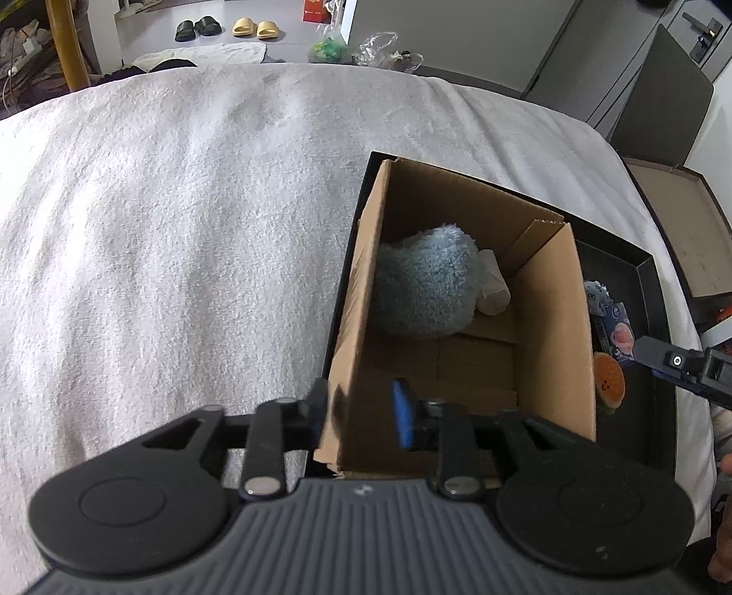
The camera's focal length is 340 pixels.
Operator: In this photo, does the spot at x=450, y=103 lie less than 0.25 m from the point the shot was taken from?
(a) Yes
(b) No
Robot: (b) No
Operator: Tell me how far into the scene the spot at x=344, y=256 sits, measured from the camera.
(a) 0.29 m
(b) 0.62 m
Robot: (a) 0.29 m
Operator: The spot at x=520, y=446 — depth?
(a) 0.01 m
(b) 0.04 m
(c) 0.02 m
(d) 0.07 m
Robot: (d) 0.07 m
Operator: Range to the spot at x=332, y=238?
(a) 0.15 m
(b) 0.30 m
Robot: (b) 0.30 m
